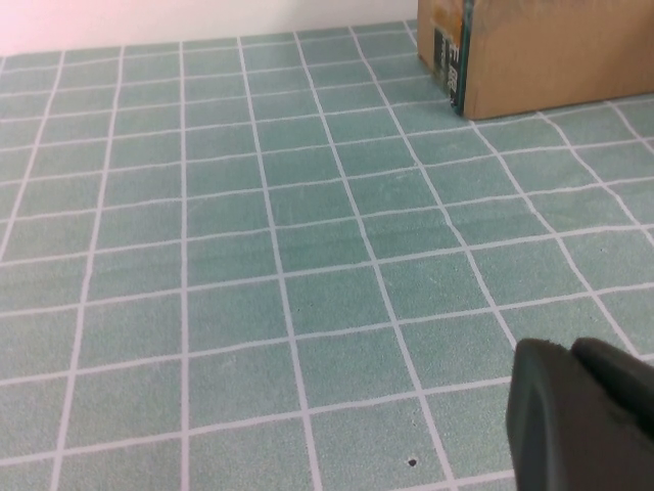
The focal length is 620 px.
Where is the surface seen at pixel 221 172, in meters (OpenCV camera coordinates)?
(-0.065, -0.055, 0.395)

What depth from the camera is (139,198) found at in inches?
14.84

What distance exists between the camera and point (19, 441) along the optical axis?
25.3 centimetres

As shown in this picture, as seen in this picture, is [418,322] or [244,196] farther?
[244,196]

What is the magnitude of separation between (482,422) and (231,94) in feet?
1.06

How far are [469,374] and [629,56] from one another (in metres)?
0.27

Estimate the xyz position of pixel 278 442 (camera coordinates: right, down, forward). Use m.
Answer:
(-0.018, 0.073, 0.247)

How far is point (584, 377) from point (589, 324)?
210 mm

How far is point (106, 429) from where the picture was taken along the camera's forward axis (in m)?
0.26

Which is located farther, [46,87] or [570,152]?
[46,87]

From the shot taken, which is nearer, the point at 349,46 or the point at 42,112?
the point at 42,112

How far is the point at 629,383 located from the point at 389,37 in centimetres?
49.5

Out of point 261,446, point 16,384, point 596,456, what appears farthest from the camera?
point 16,384

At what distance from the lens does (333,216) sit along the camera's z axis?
0.36 m

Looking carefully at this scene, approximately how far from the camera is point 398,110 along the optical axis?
442mm

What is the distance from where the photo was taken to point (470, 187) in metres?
0.37

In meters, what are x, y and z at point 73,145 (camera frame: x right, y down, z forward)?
(-0.171, -0.078, 0.427)

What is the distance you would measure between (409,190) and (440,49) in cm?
13.4

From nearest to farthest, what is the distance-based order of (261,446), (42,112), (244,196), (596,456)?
(596,456) < (261,446) < (244,196) < (42,112)

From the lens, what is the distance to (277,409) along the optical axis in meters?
0.26

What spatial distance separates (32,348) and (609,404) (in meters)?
0.27

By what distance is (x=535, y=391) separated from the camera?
3.77 inches

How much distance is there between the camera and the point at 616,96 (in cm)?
42.9
